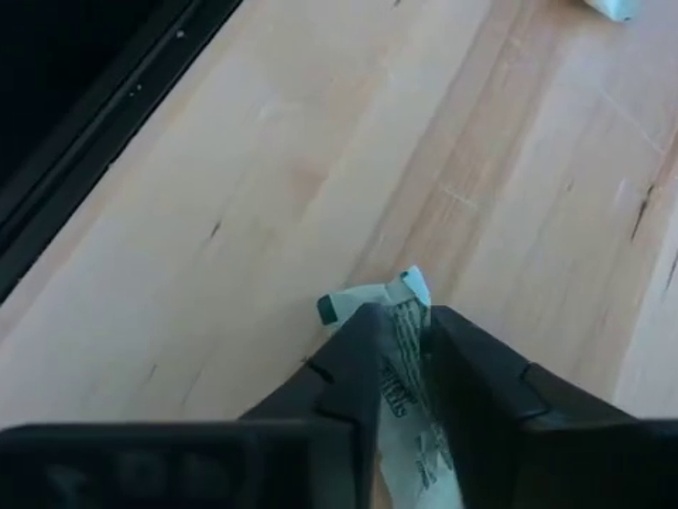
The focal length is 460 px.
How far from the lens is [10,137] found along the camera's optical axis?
121mm

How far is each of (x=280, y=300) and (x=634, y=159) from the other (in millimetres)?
98

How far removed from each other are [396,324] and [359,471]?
0.04 m

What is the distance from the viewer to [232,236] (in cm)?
11.1

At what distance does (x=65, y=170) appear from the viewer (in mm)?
118

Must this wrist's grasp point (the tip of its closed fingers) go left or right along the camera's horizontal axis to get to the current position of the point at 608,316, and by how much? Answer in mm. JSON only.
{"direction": "right", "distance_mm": 45}

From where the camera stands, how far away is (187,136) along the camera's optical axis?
0.12 m

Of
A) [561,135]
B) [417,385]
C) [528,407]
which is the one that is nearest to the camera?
[528,407]

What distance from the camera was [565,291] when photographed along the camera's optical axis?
105mm

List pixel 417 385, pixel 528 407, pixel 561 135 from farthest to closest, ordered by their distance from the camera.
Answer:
1. pixel 561 135
2. pixel 417 385
3. pixel 528 407

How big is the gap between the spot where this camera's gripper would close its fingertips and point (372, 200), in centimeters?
3.3

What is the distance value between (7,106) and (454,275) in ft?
0.40

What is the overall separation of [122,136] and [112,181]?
1.3 centimetres

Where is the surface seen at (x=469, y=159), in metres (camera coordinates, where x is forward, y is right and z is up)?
(0.116, 0.034, 0.024)

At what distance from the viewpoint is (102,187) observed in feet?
0.38

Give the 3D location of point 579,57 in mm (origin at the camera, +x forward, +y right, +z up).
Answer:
(124, 68, 56)

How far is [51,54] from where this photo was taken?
0.420 ft

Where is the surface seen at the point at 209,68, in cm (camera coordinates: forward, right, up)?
(12.6, -3.4, 5.0)

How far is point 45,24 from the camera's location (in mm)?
131

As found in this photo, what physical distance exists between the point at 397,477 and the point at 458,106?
0.09 metres

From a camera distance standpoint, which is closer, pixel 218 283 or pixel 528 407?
pixel 528 407

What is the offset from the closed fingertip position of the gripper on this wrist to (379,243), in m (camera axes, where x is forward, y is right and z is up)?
(0.001, -0.009, 0.020)

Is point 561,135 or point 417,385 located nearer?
point 417,385

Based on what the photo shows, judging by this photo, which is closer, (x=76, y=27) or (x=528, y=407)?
(x=528, y=407)

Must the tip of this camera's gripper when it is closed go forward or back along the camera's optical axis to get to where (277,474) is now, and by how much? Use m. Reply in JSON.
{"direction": "back", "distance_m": 0.071}

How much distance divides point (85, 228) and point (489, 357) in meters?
0.10

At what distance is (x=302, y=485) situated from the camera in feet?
0.12
